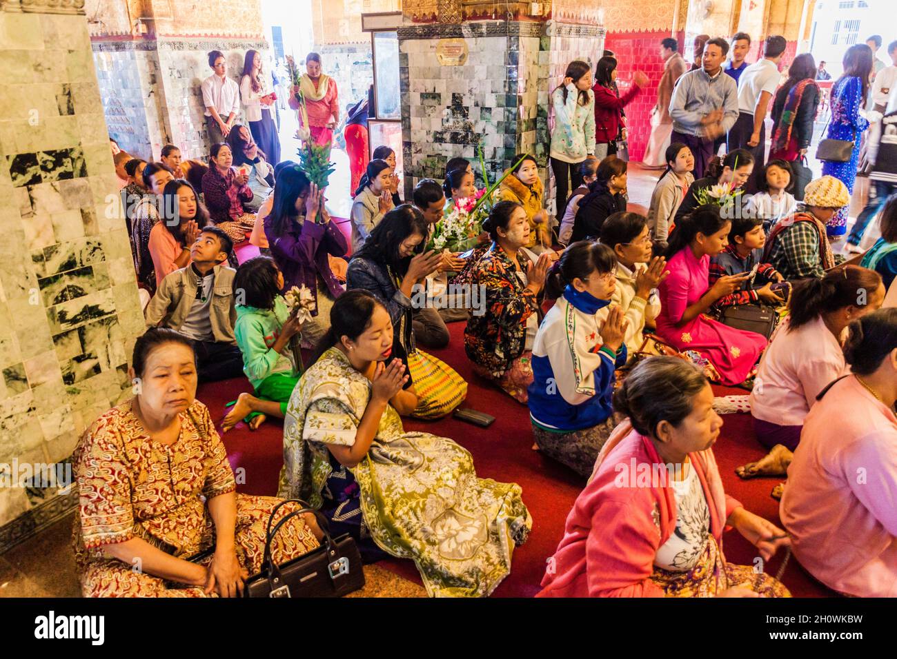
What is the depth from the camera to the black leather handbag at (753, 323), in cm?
440.2
